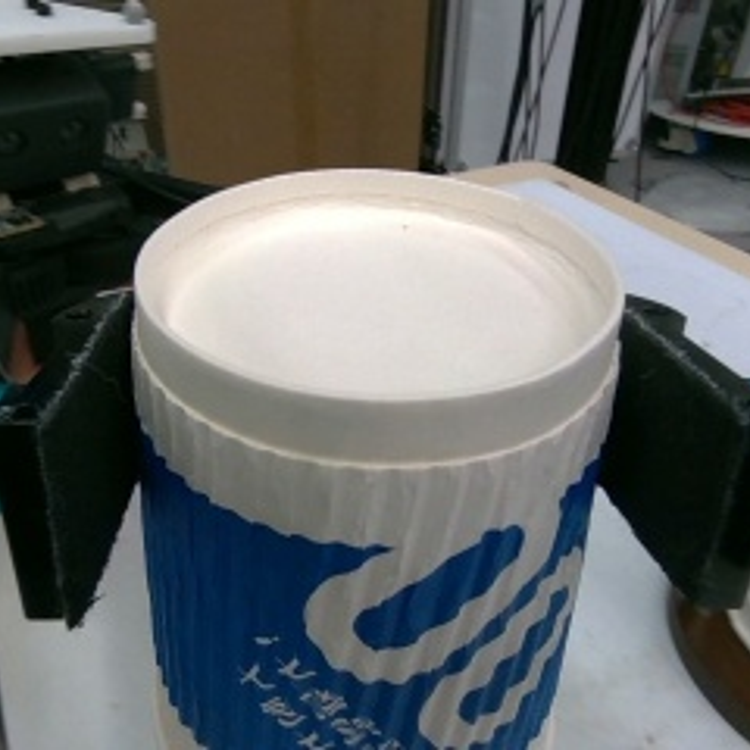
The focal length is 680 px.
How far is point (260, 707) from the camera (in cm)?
8.6
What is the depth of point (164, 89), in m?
1.79
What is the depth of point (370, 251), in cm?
9.5
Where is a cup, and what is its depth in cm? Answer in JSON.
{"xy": [379, 470], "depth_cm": 6.7}
